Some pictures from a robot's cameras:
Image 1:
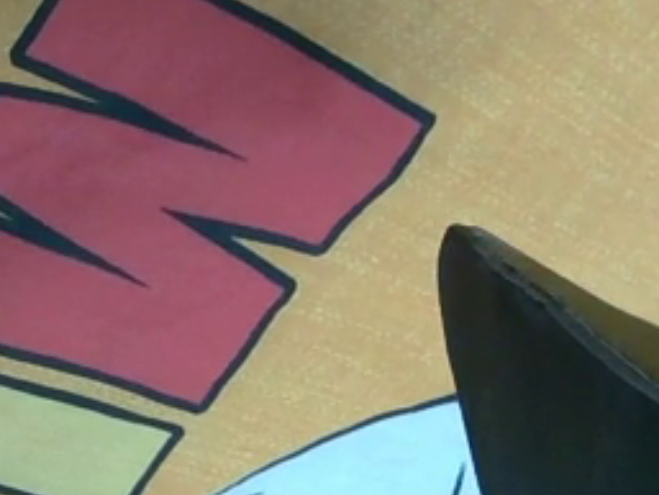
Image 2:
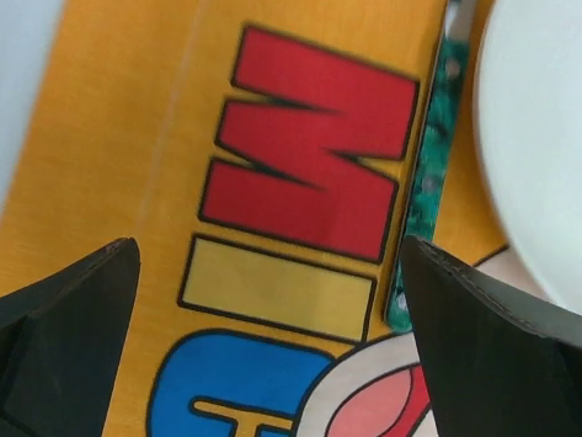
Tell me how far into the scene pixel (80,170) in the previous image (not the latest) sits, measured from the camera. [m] 0.157 meters.
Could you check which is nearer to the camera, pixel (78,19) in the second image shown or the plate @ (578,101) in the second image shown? Pixel (78,19) in the second image shown.
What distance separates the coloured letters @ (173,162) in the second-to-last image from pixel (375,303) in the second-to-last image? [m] 0.058 meters.
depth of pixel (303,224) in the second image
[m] 0.184 meters.
